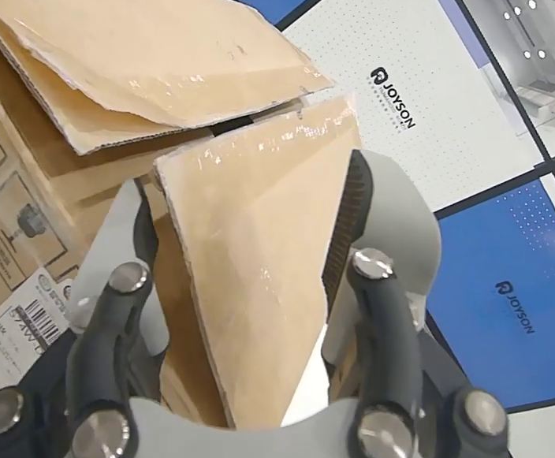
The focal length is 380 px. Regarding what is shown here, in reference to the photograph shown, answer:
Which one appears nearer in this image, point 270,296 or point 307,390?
point 270,296

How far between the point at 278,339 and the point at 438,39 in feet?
7.43

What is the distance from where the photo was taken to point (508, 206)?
2.20 meters

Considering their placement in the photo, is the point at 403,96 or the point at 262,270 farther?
the point at 403,96

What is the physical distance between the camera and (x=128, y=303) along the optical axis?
8.6 centimetres

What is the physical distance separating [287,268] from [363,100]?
88.58 inches

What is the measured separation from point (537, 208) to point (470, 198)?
1.122 feet

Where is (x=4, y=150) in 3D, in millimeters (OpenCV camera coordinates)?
(-109, -29, 142)

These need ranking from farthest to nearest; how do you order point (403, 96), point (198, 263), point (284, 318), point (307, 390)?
point (403, 96) > point (307, 390) > point (284, 318) > point (198, 263)

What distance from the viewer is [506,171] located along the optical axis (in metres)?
2.13

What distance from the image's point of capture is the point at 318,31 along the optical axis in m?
2.19

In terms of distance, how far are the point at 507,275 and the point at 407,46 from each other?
145.4cm

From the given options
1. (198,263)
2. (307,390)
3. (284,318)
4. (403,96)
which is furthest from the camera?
(403,96)

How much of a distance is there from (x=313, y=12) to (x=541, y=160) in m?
1.52

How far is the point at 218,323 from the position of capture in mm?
163

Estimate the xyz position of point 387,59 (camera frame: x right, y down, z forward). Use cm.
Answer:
(62.5, -95.2, 212.1)

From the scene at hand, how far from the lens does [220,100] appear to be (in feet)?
0.66

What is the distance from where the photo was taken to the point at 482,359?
8.582 feet

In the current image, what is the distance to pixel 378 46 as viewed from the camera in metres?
2.11

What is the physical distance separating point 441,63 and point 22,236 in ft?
7.58

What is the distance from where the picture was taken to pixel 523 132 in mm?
2030

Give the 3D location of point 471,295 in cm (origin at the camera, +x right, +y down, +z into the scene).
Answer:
(116.2, 41.7, 248.3)

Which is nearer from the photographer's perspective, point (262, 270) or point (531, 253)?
point (262, 270)
